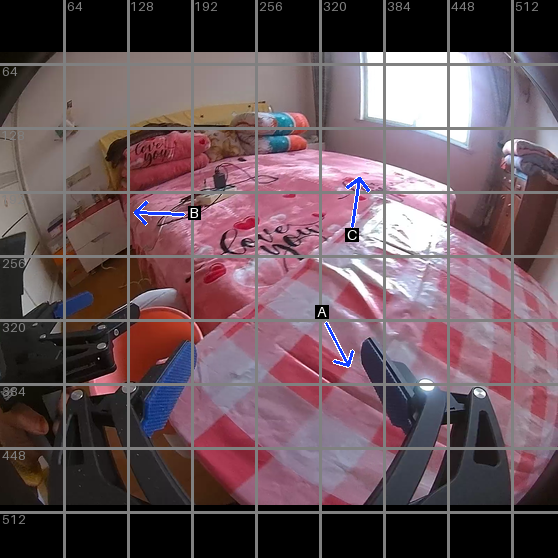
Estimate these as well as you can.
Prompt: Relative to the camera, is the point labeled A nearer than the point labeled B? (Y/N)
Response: Y

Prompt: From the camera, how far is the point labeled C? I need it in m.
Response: 0.960

